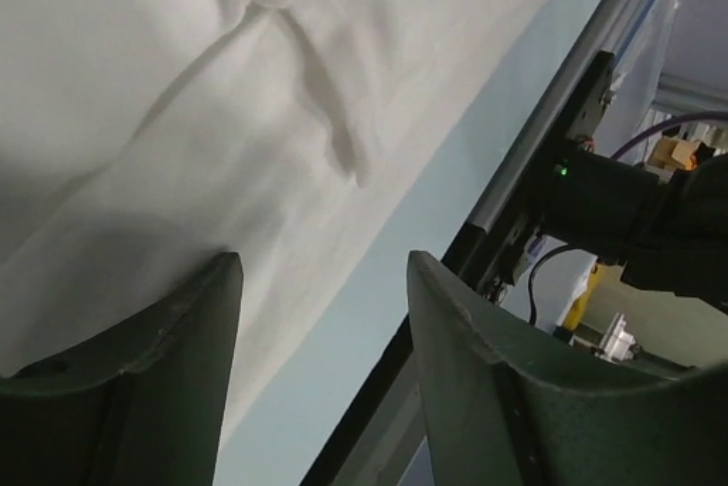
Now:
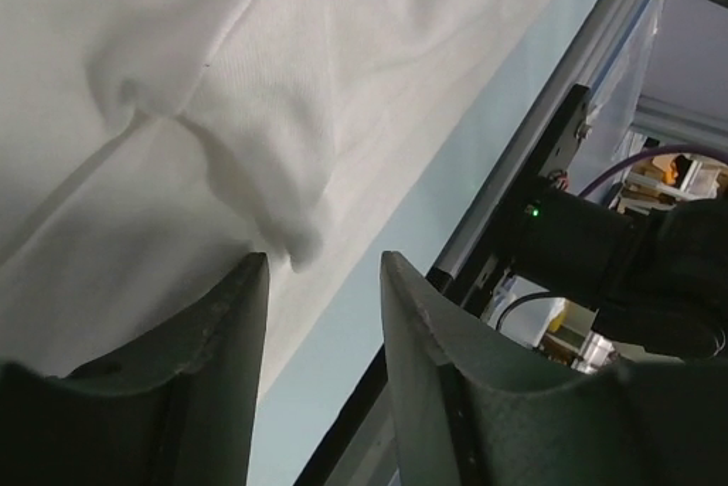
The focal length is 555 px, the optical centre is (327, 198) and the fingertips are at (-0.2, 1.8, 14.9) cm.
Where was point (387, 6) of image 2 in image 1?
out of view
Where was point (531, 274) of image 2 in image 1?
[561, 232]
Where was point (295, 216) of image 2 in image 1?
[368, 124]
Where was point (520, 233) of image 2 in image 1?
[549, 190]
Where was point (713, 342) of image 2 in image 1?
out of view
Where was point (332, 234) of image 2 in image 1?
[390, 157]
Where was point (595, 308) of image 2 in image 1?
[623, 260]
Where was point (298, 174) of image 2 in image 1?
[373, 80]
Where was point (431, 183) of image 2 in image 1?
[470, 128]
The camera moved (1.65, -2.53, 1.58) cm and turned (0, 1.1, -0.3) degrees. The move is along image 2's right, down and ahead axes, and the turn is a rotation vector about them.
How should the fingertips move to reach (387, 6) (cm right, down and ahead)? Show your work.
In image 1: out of view, so can't triangulate
Estimated depth: about 13.5 cm
Right of the camera = (x - centre x) * depth / focal length = (387 - 327) * 13.5 / 555 = 1.5 cm
Down from the camera = (y - centre y) * depth / focal length = (6 - 198) * 13.5 / 555 = -4.7 cm
Offset = (right, down, depth) - fingertips = (1.5, -4.7, 13.5) - (-0.2, 1.8, 14.9) = (1.7, -6.5, -1.4) cm
Between the fingers? no
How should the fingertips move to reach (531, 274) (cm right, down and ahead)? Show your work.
In image 1: (561, 232)
Lens distortion: small
Corrected for the turn = (561, 232) rotated by (0, -1.1, 0.3) degrees = (548, 233)
Parallax in y = 233 - 274 = -41 px
Pixels from centre = 233 - 198 = 35 px
Depth = (focal length * move down - pixels from centre * move ahead) / parallax = (555 * (-2.53) - 35 * 1.58) / (-41) = (-1404.15 - 55.3) / (-41) = -1459.45 / (-41) = 35.6 cm
Right of the camera = (x - centre x) * depth / focal length = (531 - 327) * 35.6 / 555 = 13.1 cm
Down from the camera = (y - centre y) * depth / focal length = (274 - 198) * 35.6 / 555 = 4.9 cm
Offset = (right, down, depth) - fingertips = (13.1, 4.9, 35.6) - (-0.2, 1.8, 14.9) = (13.3, 3.1, 20.7) cm
Between the fingers? no
